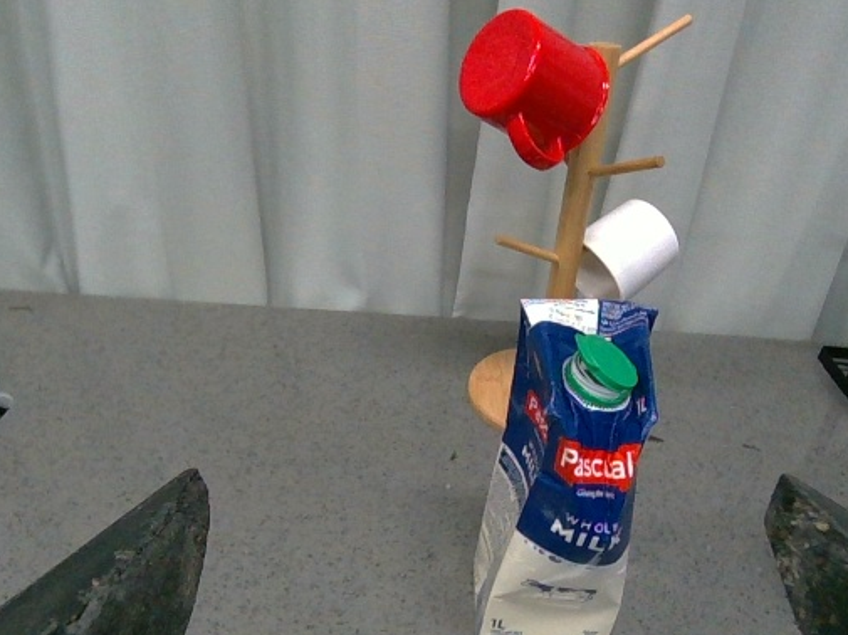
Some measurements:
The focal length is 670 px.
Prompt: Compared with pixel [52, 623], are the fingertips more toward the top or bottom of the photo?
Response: The fingertips are nearer the top of the photo than pixel [52, 623].

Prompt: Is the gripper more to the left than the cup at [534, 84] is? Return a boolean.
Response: true

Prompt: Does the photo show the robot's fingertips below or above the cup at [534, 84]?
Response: The robot's fingertips appear below the cup at [534, 84] in the photo.

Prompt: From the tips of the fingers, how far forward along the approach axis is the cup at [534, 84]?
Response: Around 34.6 cm forward.

